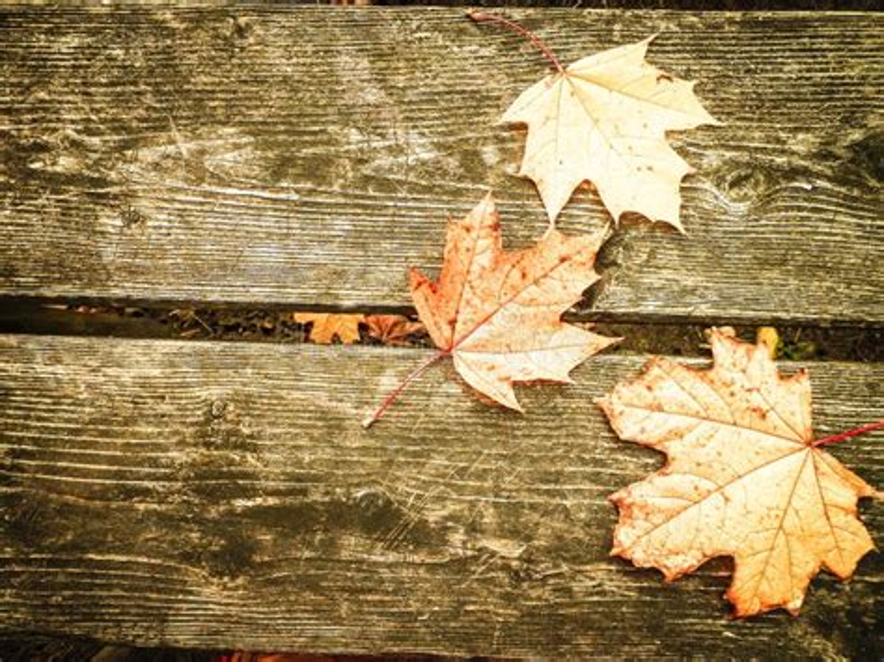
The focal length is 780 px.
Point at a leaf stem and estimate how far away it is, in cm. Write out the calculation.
Position in the image: (519, 30)
Edges: (469, 10), (564, 68)
Size in the image = √((564 − 469)² + (68 − 10)²) = 111 px
True size ≈ 4.7 cm
Depth = focal length × true size / size in the image = 780 × 4.7 / 111 = 33.0 cm
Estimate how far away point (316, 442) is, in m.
0.32
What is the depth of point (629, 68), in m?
0.32
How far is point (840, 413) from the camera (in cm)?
31.7
